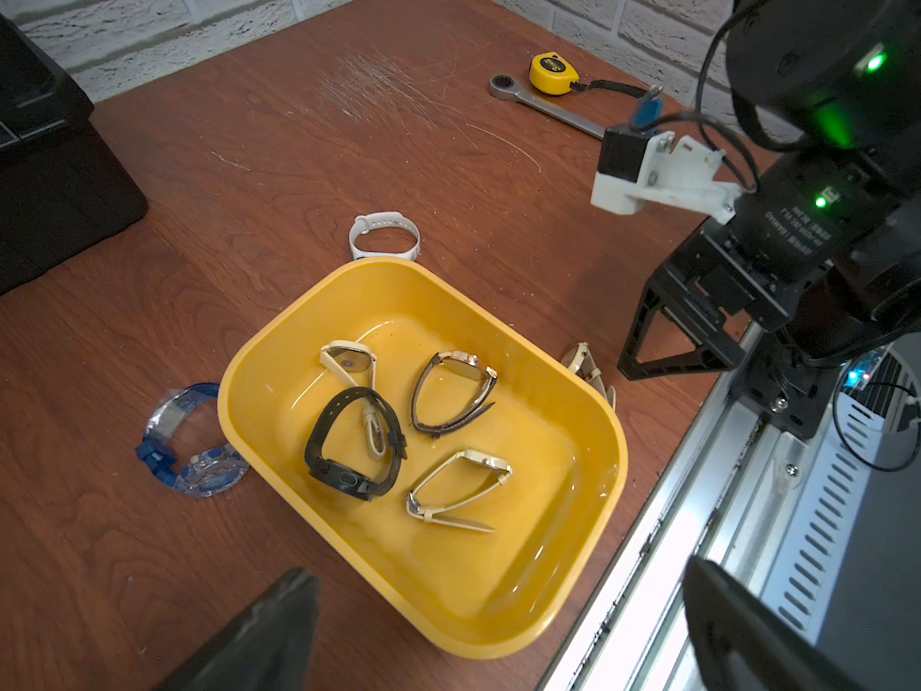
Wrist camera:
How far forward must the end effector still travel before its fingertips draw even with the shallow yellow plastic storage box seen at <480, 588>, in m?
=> 0.099 m from the fingertips.
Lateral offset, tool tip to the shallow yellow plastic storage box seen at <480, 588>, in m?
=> Around 0.017 m to the left.
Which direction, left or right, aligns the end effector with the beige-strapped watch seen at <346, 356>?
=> For the beige-strapped watch seen at <346, 356>, it's left.
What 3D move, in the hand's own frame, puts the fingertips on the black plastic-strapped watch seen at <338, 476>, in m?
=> You'd move 0.110 m to the left, 0.094 m down and 0.130 m forward.
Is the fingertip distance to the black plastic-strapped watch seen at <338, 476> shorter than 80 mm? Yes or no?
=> No.
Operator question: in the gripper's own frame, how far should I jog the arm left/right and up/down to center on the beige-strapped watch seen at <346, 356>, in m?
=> The alignment correction needed for the beige-strapped watch seen at <346, 356> in the end effector's frame is 0.129 m to the left and 0.055 m down.
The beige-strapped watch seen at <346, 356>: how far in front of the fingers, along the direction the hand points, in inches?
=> Estimated 8.5 in.
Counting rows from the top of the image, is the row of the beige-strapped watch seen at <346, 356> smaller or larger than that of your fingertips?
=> The row number is smaller for the beige-strapped watch seen at <346, 356>.
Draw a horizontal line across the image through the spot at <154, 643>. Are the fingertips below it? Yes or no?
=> No.
